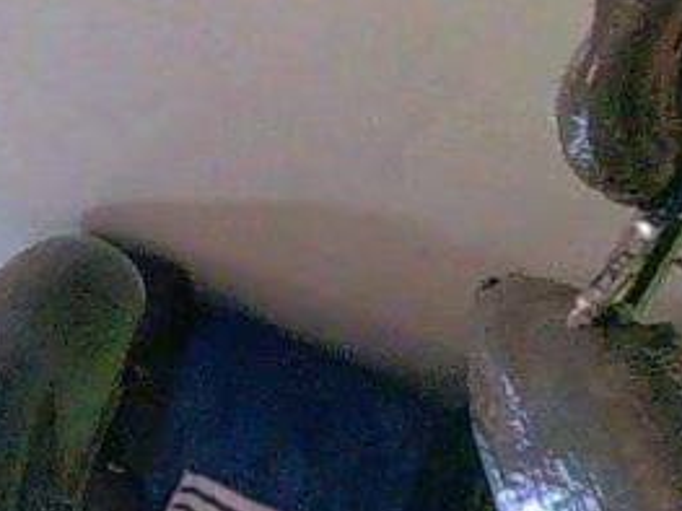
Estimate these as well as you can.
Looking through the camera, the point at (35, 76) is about 907 millimeters away.
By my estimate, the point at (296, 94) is 834 millimeters from the camera.
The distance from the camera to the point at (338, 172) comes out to 916 millimeters.
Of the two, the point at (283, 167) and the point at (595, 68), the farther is the point at (283, 167).
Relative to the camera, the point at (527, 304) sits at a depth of 93 millimeters.
